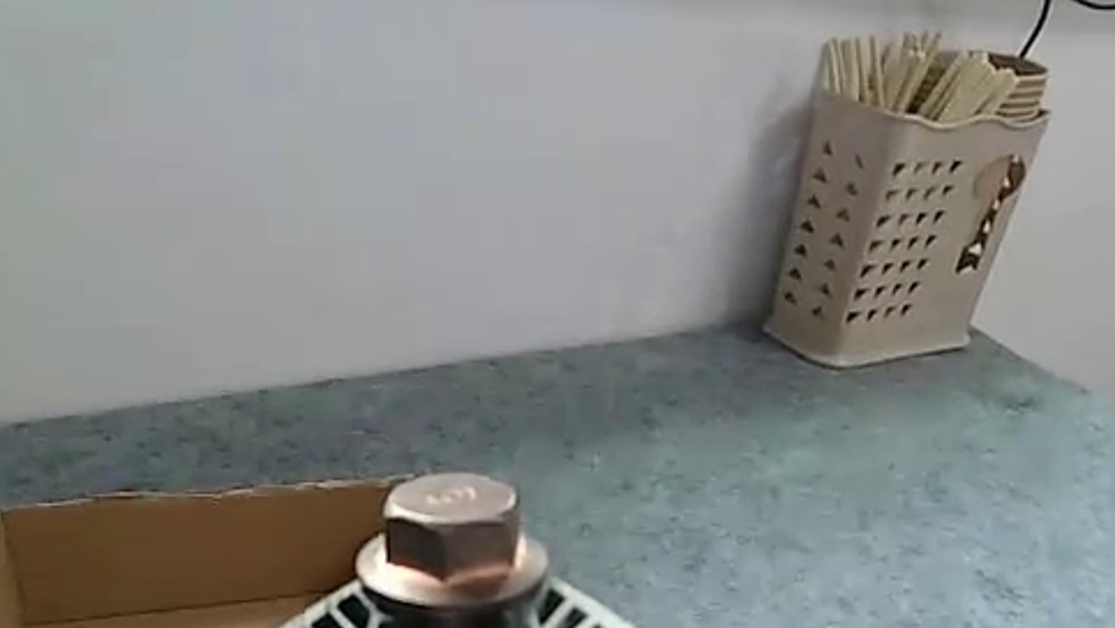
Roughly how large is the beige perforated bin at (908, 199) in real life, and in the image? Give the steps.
True size: about 15.6 cm
Edge pixels: (876, 361), (929, 122)
Apparent size = sqrt((929 - 876)^2 + (361 - 122)^2) = 245 px
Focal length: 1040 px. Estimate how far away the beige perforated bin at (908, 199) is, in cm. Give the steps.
Depth = focal length * true size / apparent size = 1040 * 15.6 / 245 = 66.2 cm
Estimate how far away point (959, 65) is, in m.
0.623
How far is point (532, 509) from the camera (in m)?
0.479
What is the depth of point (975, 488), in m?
0.551
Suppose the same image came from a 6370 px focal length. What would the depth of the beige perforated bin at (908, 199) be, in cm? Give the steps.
Depth = focal length * true size / apparent size = 6370 * 15.6 / 245 = 405.6 cm
